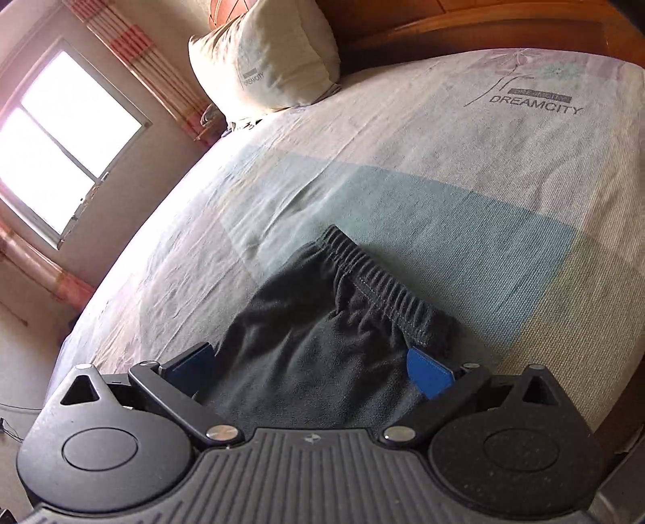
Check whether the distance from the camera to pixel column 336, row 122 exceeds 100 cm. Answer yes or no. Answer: no
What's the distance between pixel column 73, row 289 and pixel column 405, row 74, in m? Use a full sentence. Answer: A string stretched from pixel column 73, row 289 to pixel column 405, row 74 would measure 2.745 m.
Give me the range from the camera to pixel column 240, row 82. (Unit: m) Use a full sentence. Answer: Measured from the camera, pixel column 240, row 82 is 0.682 m away.
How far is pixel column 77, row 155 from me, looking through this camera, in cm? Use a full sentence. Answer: Pixel column 77, row 155 sits 182.0 cm from the camera.
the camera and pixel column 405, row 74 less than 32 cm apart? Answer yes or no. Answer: no
